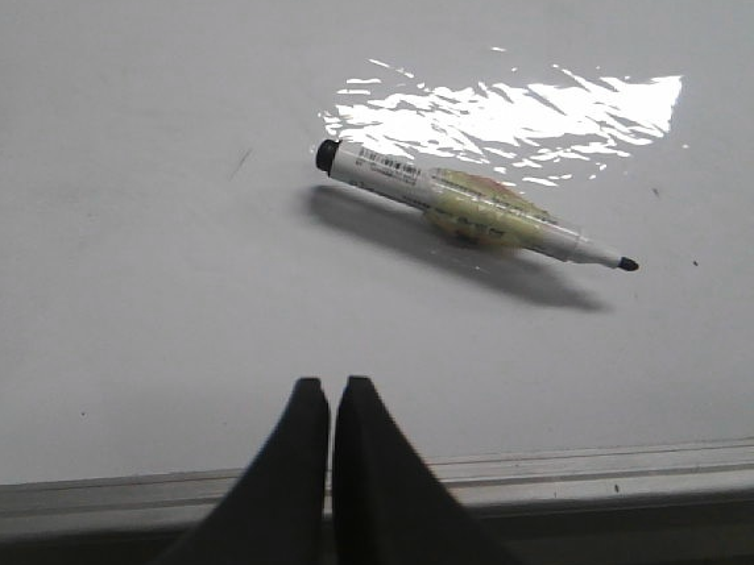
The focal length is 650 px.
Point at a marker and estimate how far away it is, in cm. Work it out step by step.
Location: (473, 207)
Edge pixels: (318, 152), (637, 265)
Span in the image = √((637 - 318)² + (265 - 152)²) = 338 px
Actual span ≈ 13.0 cm
Depth = focal length × actual span / span in the image = 650 × 13.0 / 338 = 25.0 cm
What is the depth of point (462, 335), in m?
0.259
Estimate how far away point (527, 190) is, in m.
0.281
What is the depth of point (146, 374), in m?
0.250
